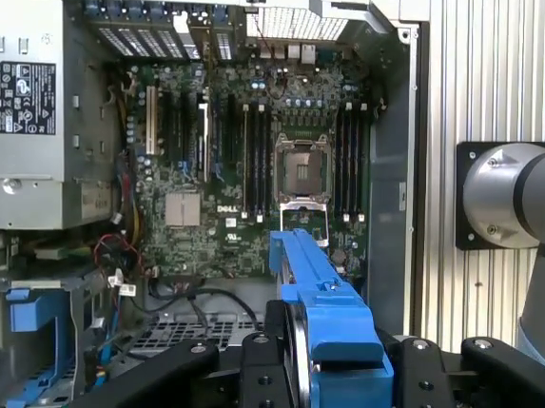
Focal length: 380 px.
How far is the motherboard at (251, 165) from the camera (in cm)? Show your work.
Physical span ≈ 30.6 cm
Opposite edges: (136, 167), (367, 165)
Span in the image = √((367 − 136)² + (167 − 165)²) = 231 px
Depth = focal length × physical span / span in the image = 380 × 30.6 / 231 = 50.3 cm
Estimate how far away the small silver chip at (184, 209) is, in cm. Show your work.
Physical span ≈ 4.4 cm
Opposite edges: (165, 209), (200, 209)
Span in the image = 200 − 165 = 35 px
Depth = focal length × physical span / span in the image = 380 × 4.4 / 35 = 47.8 cm
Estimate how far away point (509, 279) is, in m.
0.572
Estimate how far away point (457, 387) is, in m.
0.107
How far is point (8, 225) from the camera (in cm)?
33.8
